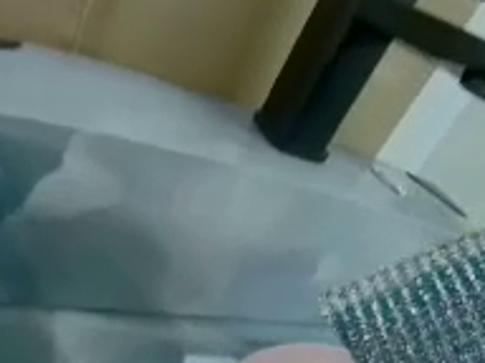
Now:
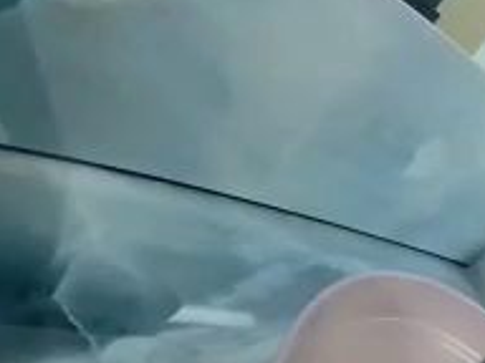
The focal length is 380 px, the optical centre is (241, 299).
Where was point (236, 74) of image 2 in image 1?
[168, 242]
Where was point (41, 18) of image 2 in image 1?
[21, 229]
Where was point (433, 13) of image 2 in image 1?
[323, 155]
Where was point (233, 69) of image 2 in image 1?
[166, 240]
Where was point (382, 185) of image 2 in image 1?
[298, 290]
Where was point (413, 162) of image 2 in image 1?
[319, 271]
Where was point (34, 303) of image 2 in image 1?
out of view
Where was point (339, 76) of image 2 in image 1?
[246, 231]
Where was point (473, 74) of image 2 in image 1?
[356, 206]
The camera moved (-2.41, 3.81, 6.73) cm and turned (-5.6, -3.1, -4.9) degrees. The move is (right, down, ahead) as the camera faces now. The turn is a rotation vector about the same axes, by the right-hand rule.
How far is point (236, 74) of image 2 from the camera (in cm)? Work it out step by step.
Same point in image 1: (168, 242)
Lens distortion: too large to triangulate
Depth ≈ 14.7 cm
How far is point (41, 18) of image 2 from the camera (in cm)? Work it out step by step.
Same point in image 1: (21, 229)
Lens distortion: too large to triangulate
Depth ≈ 11.1 cm
